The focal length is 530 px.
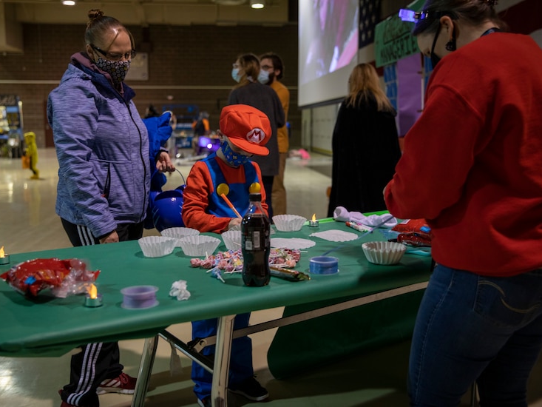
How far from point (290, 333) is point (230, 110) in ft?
3.47

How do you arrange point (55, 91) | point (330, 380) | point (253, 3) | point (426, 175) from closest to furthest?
point (426, 175), point (55, 91), point (330, 380), point (253, 3)

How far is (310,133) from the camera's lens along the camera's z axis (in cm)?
1974

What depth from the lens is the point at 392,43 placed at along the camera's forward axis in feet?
18.3

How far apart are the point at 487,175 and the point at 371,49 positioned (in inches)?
220

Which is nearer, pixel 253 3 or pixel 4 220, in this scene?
pixel 4 220

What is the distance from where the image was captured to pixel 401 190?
122 cm

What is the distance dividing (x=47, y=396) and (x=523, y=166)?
2.03 m

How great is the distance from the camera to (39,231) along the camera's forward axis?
5.45 metres

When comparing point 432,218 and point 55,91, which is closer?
point 432,218

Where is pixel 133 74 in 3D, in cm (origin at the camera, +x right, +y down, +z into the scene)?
(-494, -463, 1903)

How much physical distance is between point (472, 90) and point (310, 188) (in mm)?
7552

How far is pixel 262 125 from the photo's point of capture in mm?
2121

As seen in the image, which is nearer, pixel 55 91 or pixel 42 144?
pixel 55 91

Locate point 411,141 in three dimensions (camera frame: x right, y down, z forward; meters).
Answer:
(0.30, -0.13, 1.15)

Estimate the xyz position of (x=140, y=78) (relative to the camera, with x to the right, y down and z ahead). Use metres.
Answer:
(-4.69, -4.49, 19.10)

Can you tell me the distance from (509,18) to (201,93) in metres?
16.2

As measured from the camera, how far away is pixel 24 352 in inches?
42.7

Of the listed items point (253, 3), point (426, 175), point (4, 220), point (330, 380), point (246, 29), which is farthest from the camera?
point (246, 29)

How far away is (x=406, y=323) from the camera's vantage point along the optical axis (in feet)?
9.33

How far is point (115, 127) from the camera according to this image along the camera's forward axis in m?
2.04

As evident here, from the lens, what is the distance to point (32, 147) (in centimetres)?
964

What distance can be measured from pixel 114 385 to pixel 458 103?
1.80m
